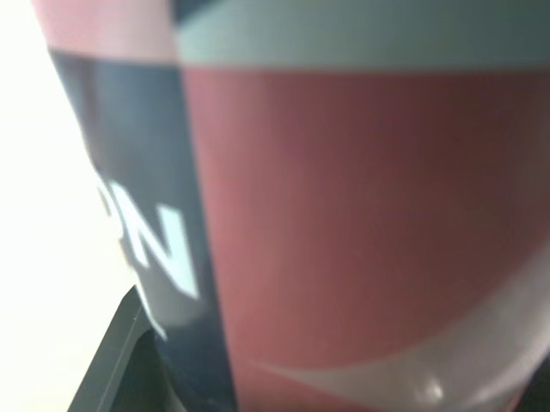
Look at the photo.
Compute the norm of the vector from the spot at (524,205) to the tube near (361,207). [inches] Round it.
1 inch.
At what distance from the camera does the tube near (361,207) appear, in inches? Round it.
2 inches.
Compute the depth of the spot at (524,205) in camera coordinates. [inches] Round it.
2 inches.
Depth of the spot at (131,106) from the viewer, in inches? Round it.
2 inches.
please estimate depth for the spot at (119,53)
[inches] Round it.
2 inches.
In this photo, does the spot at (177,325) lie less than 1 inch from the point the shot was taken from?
No.
